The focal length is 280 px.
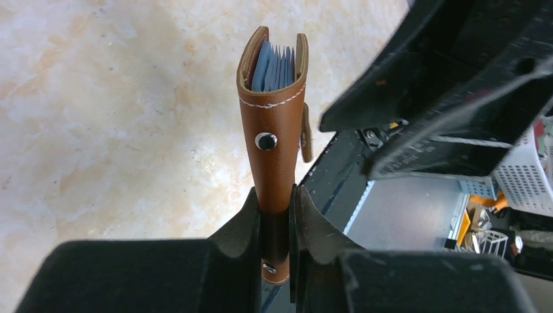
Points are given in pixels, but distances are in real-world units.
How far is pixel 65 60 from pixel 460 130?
266 mm

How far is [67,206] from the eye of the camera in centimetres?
20.6

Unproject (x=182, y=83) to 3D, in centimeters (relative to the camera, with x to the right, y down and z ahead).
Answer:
(-9.3, -7.0, 26.6)

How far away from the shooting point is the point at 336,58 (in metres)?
0.432

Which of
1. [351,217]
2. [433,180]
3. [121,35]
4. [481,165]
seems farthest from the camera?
[433,180]

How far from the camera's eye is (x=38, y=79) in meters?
0.195

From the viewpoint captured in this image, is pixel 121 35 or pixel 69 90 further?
pixel 121 35

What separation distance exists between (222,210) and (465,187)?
0.807m

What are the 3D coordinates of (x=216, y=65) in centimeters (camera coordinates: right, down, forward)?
(-6.7, -9.4, 29.0)

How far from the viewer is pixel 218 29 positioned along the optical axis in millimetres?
292

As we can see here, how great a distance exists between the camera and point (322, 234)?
87mm

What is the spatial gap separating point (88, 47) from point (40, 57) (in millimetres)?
31

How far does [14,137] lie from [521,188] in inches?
37.30

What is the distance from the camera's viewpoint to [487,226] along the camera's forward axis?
344.7 centimetres

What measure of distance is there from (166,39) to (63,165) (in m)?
0.137

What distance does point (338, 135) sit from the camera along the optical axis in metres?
0.434

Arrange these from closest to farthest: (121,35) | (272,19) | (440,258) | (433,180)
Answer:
(440,258), (121,35), (272,19), (433,180)

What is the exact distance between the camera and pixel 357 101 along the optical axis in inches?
6.60

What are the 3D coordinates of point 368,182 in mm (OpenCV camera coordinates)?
(151, 44, 485)

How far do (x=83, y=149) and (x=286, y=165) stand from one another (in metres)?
0.193

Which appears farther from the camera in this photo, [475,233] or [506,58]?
[475,233]

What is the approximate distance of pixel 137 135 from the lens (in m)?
0.239

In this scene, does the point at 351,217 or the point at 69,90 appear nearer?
the point at 69,90
